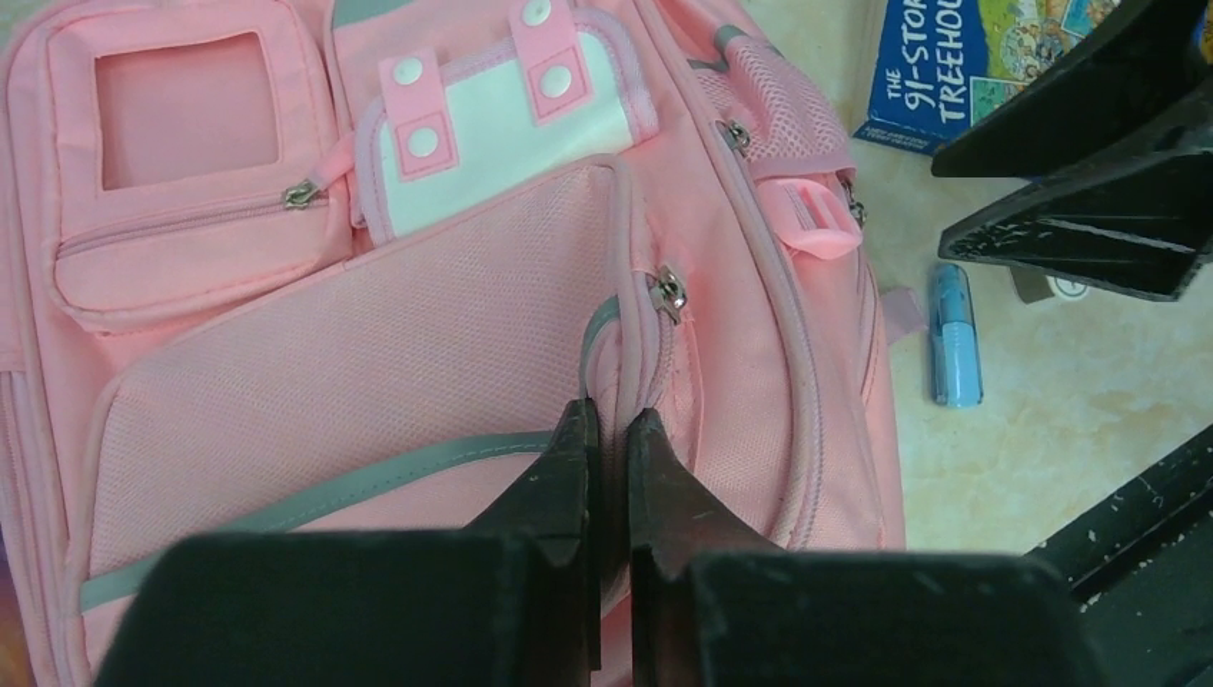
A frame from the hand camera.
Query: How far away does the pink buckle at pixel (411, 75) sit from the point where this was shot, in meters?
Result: 0.249 meters
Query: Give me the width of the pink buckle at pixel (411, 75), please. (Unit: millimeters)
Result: 24 millimeters
